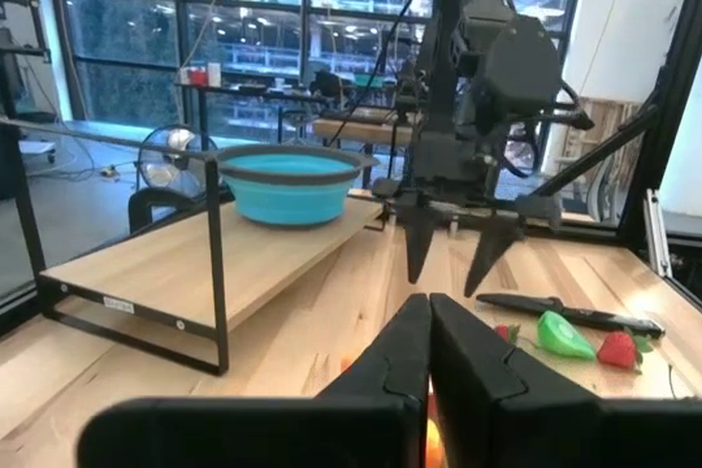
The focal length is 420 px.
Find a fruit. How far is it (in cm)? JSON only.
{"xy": [562, 339], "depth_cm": 41.6}
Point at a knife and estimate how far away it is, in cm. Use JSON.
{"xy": [593, 319], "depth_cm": 47.8}
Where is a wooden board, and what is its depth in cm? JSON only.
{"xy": [148, 272], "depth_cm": 40.9}
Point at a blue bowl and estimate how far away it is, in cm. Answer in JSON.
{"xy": [290, 181], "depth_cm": 49.5}
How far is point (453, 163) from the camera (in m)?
0.35
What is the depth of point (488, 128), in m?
0.38
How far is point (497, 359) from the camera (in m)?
0.07
